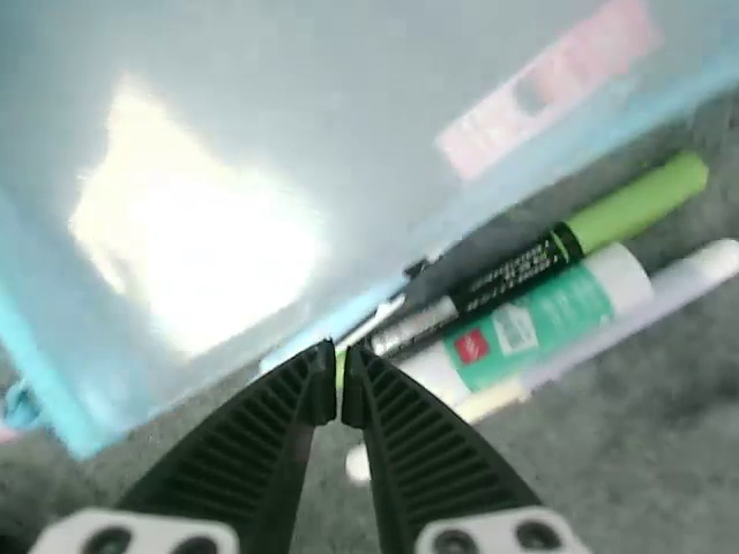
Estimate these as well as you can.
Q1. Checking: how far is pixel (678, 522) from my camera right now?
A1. ~20.1 cm.

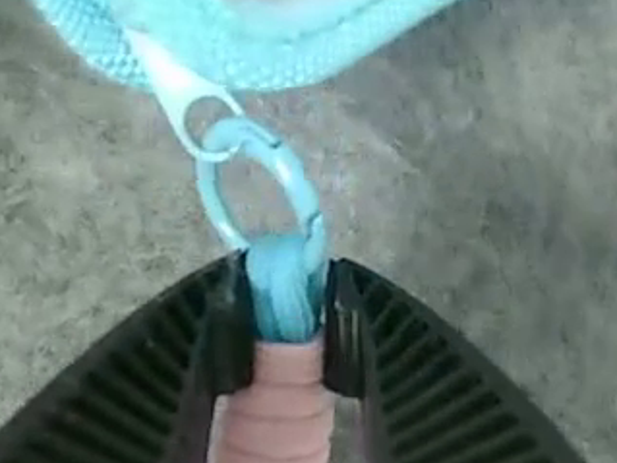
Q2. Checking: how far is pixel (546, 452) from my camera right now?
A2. ~9.5 cm.

